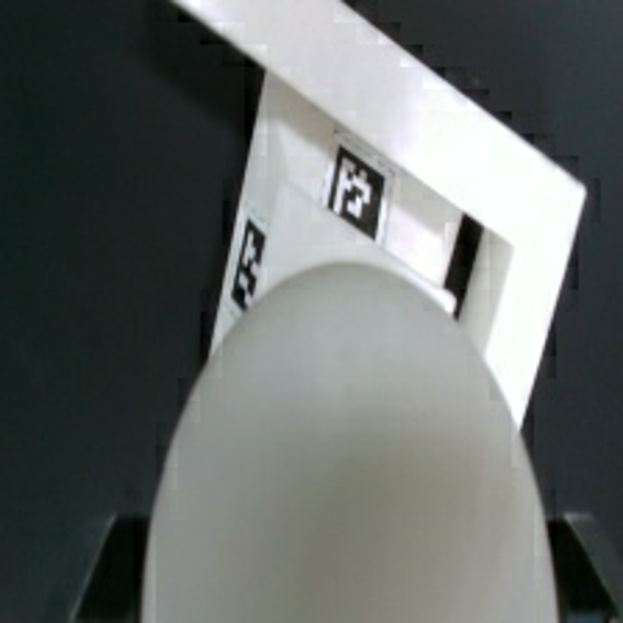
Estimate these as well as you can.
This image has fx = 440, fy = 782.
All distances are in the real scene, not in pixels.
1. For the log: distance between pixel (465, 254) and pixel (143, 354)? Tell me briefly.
The distance of pixel (465, 254) from pixel (143, 354) is about 5.6 in.
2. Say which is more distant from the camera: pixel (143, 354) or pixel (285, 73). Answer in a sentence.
Between pixel (285, 73) and pixel (143, 354), the one that lies farther from the camera is pixel (143, 354).
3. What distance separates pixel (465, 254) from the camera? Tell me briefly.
From the lens, pixel (465, 254) is about 7.3 in away.
